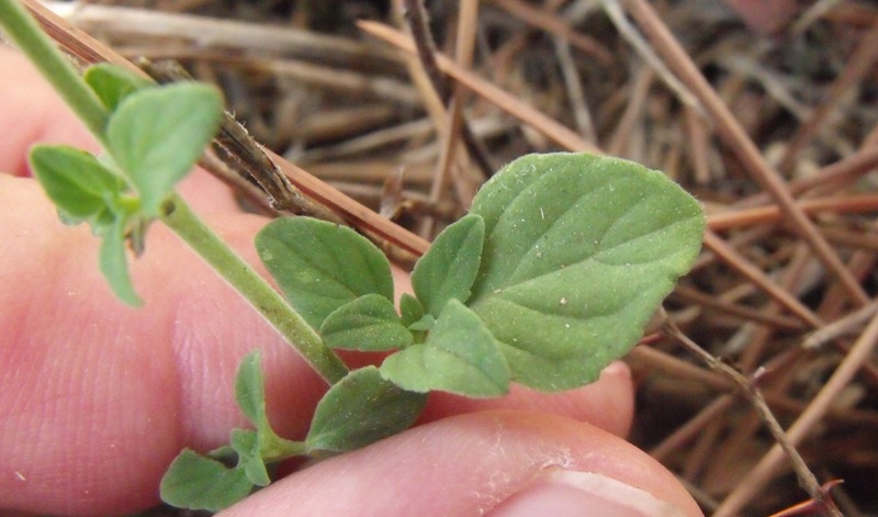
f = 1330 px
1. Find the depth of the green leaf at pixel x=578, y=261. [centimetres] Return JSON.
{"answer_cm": 10.6}
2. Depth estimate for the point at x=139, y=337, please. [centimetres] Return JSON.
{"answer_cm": 12.5}
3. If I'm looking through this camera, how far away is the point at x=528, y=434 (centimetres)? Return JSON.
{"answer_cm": 10.9}
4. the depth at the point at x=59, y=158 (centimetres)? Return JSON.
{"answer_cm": 9.2}
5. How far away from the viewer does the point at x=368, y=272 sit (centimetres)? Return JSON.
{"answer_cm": 11.1}
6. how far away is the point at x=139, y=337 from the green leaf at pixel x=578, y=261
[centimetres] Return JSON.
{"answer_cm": 4.4}
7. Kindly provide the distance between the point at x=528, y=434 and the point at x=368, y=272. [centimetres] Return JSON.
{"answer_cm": 1.9}
